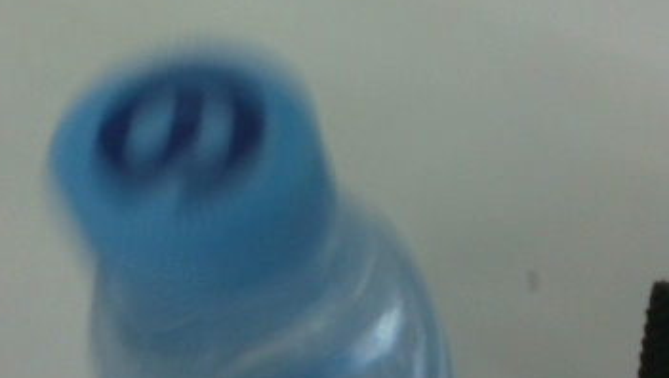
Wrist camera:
Prompt: How far away from the viewer does point [33, 184] sit? Use centimetres.
Response: About 28.5 cm.

Prompt: Check whether the distance from the camera to point [75, 304] is below 34 cm.
Response: Yes.

Prompt: Distance from camera to point [6, 182]: does it exceed 70 cm?
Response: No.

Prompt: Camera-wise, point [555, 338] or point [359, 25], which is closer?
Response: Point [555, 338].

Prompt: How far off is point [252, 39] from whoever took this picture? Use centimetres.
Response: About 31.6 cm.

